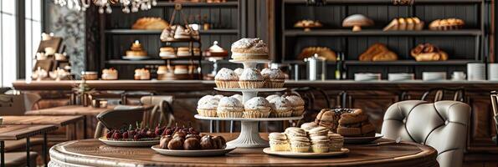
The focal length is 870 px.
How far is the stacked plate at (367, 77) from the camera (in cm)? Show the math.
Opposite edges: (354, 76), (381, 76)
Real size ≈ 24.6 cm
Size in pixels = 381 - 354 = 27 px
Depth = focal length × real size / size in pixels = 870 × 24.6 / 27 = 792.7 cm
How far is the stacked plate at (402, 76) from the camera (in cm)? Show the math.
Opposite edges: (388, 77), (414, 76)
Real size ≈ 24.6 cm
Size in pixels = √((414 - 388)² + (77 - 76)²) = 26 px
Depth = focal length × real size / size in pixels = 870 × 24.6 / 26 = 823.2 cm
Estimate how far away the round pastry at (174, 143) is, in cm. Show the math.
Opposite edges: (167, 144), (183, 144)
Real size ≈ 5.0 cm
Size in pixels = 183 - 167 = 16 px
Depth = focal length × real size / size in pixels = 870 × 5.0 / 16 = 271.9 cm
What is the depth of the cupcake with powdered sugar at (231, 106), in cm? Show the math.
Opposite edges: (216, 108), (243, 108)
Real size ≈ 10.1 cm
Size in pixels = 243 - 216 = 27 px
Depth = focal length × real size / size in pixels = 870 × 10.1 / 27 = 325.4 cm
